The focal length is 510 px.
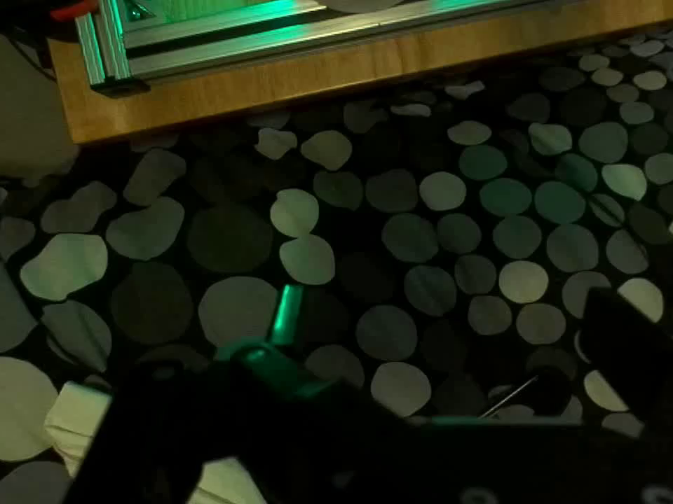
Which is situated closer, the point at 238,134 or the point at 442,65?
the point at 442,65

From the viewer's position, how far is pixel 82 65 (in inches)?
18.58

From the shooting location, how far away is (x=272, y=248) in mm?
488

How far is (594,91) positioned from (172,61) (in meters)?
0.400

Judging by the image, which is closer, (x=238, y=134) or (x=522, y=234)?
(x=522, y=234)

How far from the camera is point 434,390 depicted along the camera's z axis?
468 mm

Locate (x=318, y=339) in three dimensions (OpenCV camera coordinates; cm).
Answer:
(-1.6, 8.0, 47.2)

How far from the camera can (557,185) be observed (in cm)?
47.3

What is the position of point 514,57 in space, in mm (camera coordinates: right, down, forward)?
(175, -190, 501)

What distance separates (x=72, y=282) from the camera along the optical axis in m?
0.498

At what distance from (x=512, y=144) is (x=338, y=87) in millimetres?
175

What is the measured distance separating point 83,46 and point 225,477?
393 millimetres

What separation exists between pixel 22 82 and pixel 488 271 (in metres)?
1.251

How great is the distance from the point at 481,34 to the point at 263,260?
0.296 metres

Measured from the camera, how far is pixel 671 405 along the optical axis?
0.091m

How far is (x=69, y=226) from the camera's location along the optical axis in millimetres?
540

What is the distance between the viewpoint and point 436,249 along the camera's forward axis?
477 mm

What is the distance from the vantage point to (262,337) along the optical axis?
0.473 meters

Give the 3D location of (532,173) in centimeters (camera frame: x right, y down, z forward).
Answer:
(18.3, -7.3, 47.9)

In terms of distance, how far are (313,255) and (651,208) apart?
31.3cm
